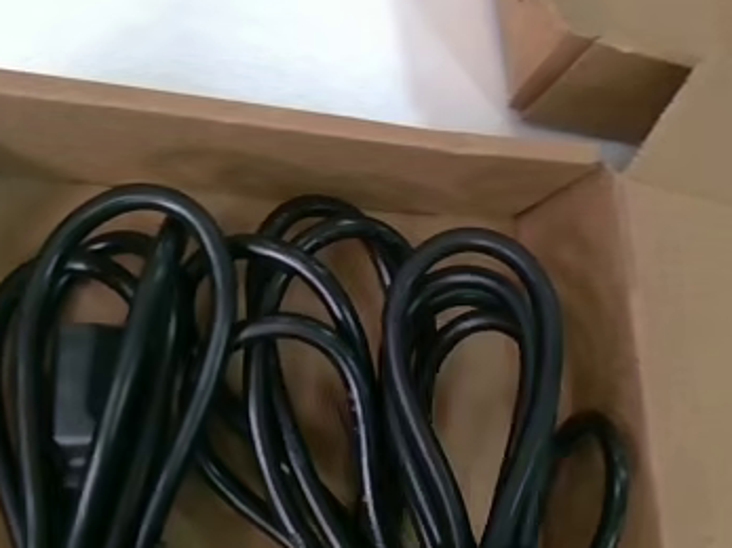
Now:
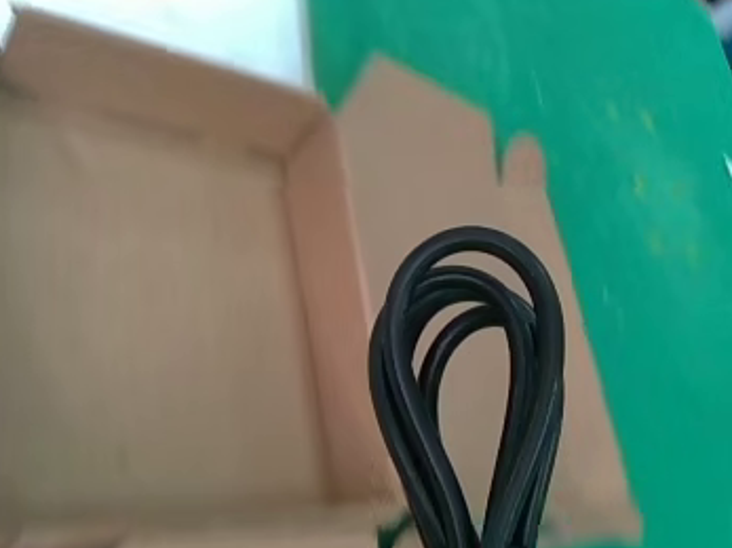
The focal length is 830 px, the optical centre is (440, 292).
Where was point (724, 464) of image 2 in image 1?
out of view
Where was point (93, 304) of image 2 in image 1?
out of view
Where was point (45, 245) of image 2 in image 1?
out of view
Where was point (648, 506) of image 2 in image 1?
out of view
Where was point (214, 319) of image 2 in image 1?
out of view
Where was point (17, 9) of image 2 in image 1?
out of view
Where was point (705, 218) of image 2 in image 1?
out of view
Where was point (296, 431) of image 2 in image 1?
out of view
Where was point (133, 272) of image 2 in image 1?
out of view
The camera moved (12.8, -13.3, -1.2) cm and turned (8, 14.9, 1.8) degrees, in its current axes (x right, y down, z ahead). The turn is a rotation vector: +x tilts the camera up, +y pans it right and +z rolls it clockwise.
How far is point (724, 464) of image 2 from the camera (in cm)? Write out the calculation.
Match in image 1: out of view, so can't triangulate
Depth ≈ 65.2 cm
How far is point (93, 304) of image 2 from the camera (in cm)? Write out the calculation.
Match in image 1: out of view, so can't triangulate
Depth ≈ 40.2 cm
